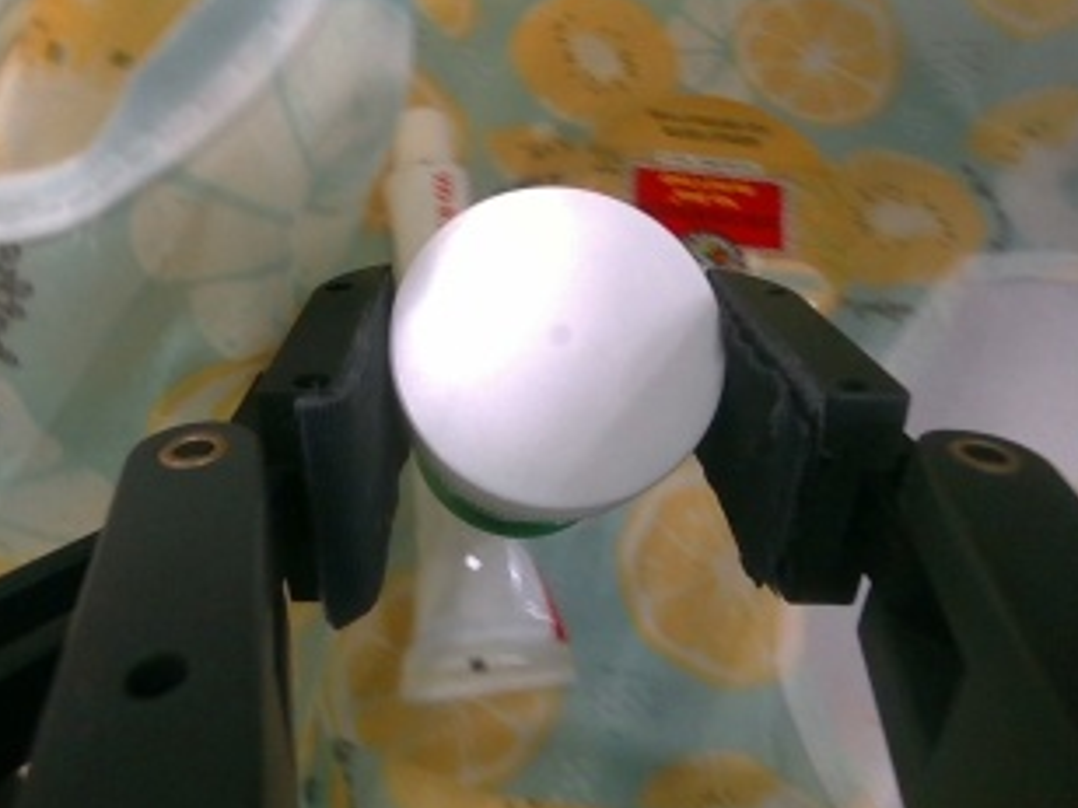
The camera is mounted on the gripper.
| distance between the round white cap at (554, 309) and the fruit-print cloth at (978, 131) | 0.201 meters |
